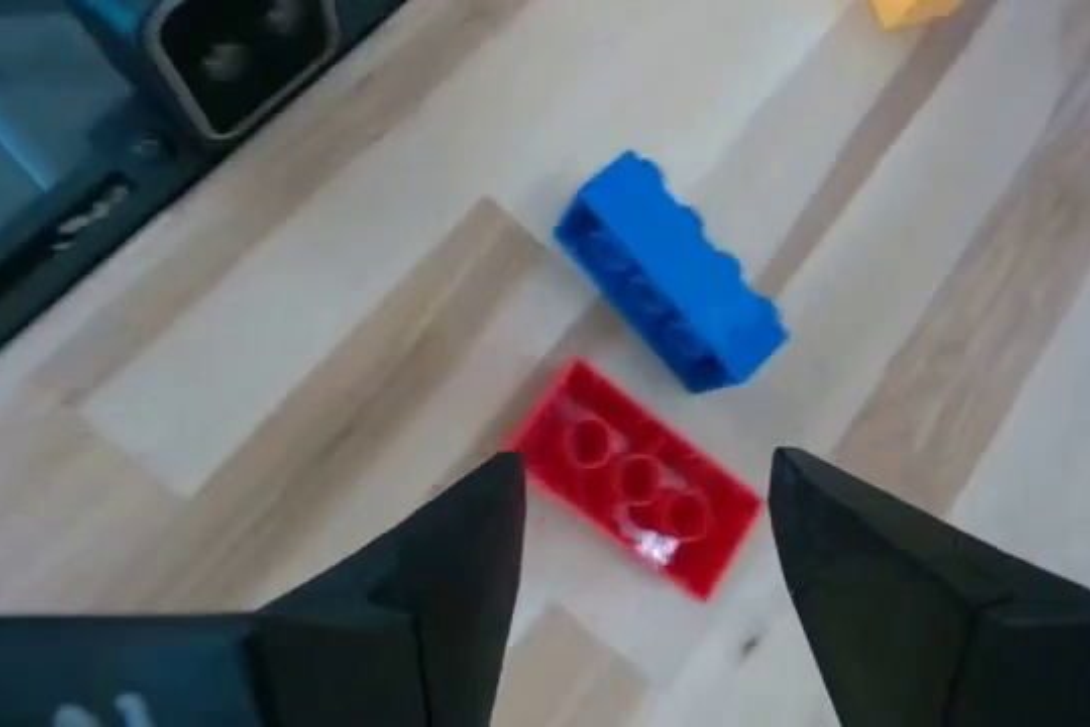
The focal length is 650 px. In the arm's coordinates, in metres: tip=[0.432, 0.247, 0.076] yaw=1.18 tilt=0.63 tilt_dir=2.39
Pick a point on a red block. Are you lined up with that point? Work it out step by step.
Red block: pixel (636, 481)
Spot straight below the gripper: (572, 487)
Gap right in the picture: about 0.018 m
Gap up in the picture: about 0.002 m
Picture right, in the arm's axes = (cos(yaw), sin(yaw)) = (cos(1.18), sin(1.18)) = (0.381, 0.925)
Picture up, in the arm's axes = (-sin(yaw), cos(yaw)) = (-0.925, 0.381)
Move = gap right * picture right + gap up * picture up = 0.018 * (0.381, 0.925) + 0.002 * (-0.925, 0.381) = (0.005, 0.017) m
New position = tip + move = (0.432, 0.247) + (0.005, 0.017) = (0.437, 0.264) m
Distance to move = sqrt(0.005^2 + 0.017^2) = 0.018 m
Lined up (within 0.02 m)? 0.018 < 0.02, so yes
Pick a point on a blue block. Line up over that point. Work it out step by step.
Blue block: pixel (669, 271)
Spot straight below the gripper: (572, 487)
Gap right in the picture: about 0.021 m
Gap up in the picture: about 0.053 m
Picture right, in the arm's axes = (cos(yaw), sin(yaw)) = (cos(1.18), sin(1.18)) = (0.381, 0.925)
Picture up, in the arm's axes = (-sin(yaw), cos(yaw)) = (-0.925, 0.381)
Move = gap right * picture right + gap up * picture up = 0.021 * (0.381, 0.925) + 0.053 * (-0.925, 0.381) = (-0.041, 0.040) m
New position = tip + move = (0.432, 0.247) + (-0.041, 0.040) = (0.391, 0.287) m
Distance to move = sqrt((-0.041)^2 + 0.040^2) = 0.057 m
Already lined up (within 0.02 m)? 0.057 >= 0.02, so no
